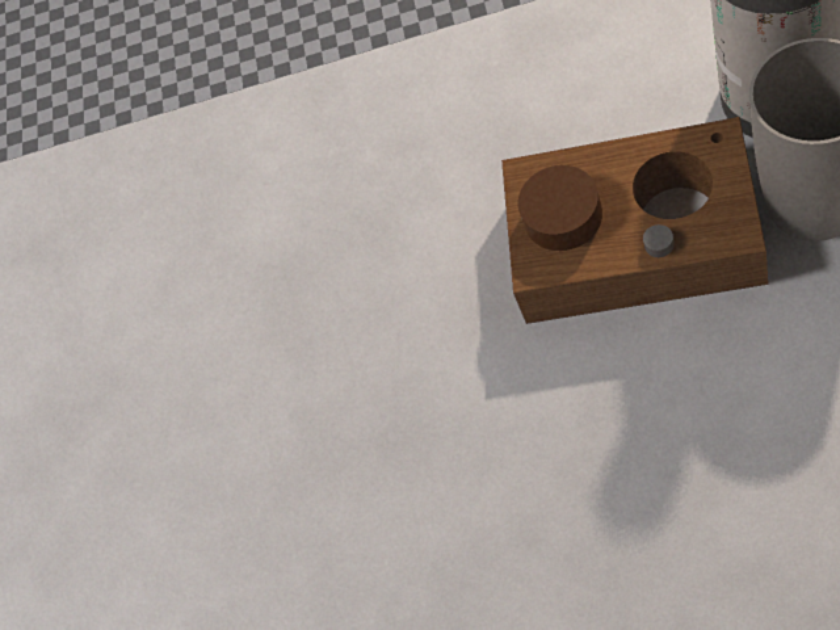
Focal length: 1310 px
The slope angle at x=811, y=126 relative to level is 85°.
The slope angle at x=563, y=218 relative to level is 0°.
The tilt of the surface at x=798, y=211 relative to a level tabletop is 86°.
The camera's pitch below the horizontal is 58°.
